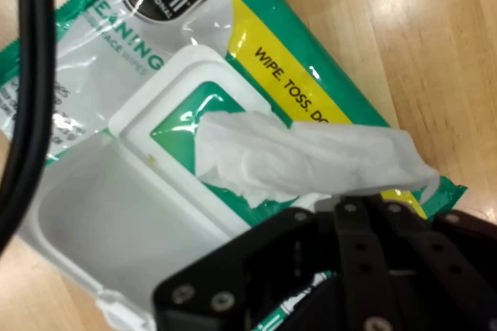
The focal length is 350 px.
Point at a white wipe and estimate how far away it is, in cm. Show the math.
Pixel: (274, 163)
Edges: (196, 159), (421, 159)
Span in the image = 421 - 196 = 225 px
Physical span ≈ 10.0 cm
Depth = focal length × physical span / span in the image = 350 × 10.0 / 225 = 15.6 cm
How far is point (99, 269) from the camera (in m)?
0.126
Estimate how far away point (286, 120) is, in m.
0.178
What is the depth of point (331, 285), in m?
0.093
